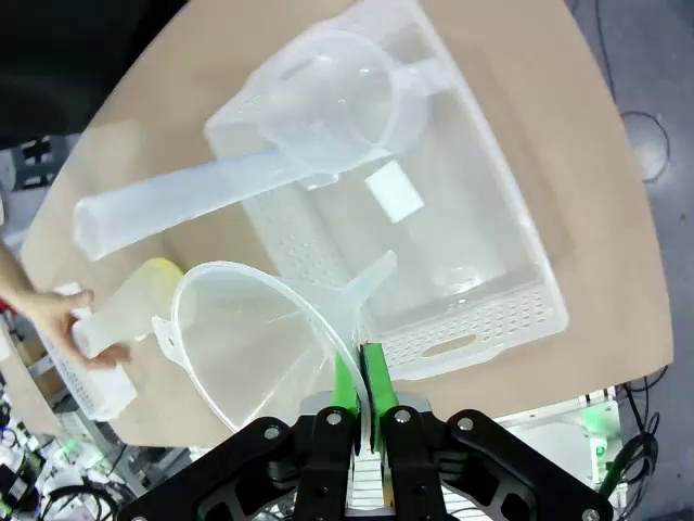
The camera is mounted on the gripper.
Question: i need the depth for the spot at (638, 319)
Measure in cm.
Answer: 30.3

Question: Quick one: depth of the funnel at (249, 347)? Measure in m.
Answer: 0.187

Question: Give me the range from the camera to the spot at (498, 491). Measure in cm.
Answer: 8.8

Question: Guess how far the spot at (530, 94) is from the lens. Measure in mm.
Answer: 287

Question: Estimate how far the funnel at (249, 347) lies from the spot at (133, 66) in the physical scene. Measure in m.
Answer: 0.478

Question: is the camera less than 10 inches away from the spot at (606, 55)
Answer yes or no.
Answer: no

